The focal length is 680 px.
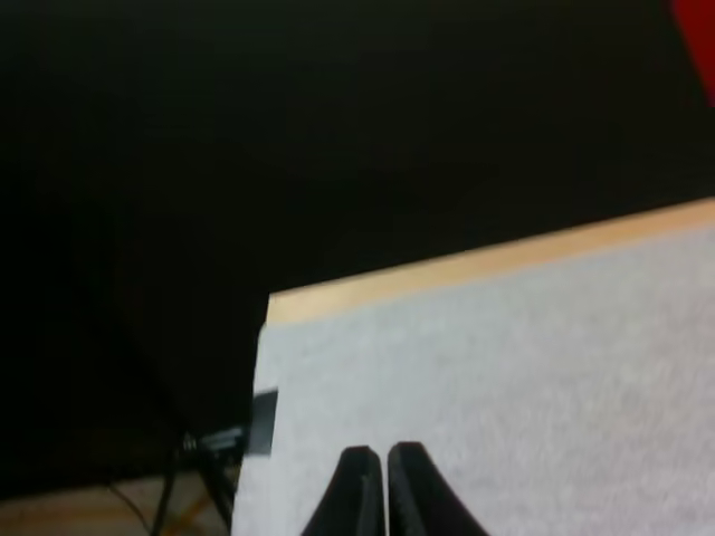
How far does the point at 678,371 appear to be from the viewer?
54.3 cm

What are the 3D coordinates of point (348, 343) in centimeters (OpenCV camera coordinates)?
(-2.4, 6.2, 66.8)

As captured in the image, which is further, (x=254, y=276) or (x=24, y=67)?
(x=254, y=276)

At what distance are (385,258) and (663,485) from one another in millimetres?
477

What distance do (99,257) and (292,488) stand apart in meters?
0.681

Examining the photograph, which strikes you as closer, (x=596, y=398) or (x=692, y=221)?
(x=596, y=398)

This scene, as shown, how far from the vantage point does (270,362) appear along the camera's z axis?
680mm

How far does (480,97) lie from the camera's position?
89.2 cm

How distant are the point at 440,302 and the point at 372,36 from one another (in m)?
0.379

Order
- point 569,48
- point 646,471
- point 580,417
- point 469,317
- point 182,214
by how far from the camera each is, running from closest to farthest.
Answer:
point 646,471, point 580,417, point 469,317, point 569,48, point 182,214

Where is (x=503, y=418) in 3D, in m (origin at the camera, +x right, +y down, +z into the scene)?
(0.107, 0.113, 0.558)

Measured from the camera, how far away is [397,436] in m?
0.574

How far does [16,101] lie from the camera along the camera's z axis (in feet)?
3.102

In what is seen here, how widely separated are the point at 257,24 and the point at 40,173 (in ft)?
1.353

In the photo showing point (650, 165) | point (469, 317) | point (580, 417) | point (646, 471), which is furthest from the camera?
point (650, 165)

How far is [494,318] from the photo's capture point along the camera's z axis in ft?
2.090

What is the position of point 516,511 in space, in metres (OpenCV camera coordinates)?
(0.105, 0.169, 0.498)

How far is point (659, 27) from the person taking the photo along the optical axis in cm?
83.3

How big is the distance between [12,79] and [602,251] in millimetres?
795

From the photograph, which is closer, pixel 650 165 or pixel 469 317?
pixel 469 317

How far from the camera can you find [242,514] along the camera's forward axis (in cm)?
56.3

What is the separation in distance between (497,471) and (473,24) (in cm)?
55.8

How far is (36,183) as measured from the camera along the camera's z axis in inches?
40.31
